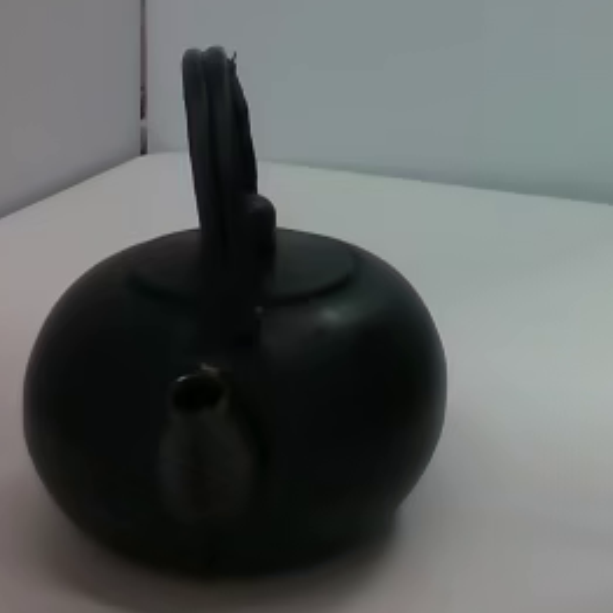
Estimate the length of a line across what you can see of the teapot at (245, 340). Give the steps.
Physical size ≈ 12.3 cm
Opposite edges: (98, 263), (436, 441)
Size in the image = √((436 - 98)² + (441 - 263)²) = 382 px
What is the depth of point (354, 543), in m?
0.463
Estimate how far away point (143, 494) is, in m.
0.412
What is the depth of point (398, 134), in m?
0.903
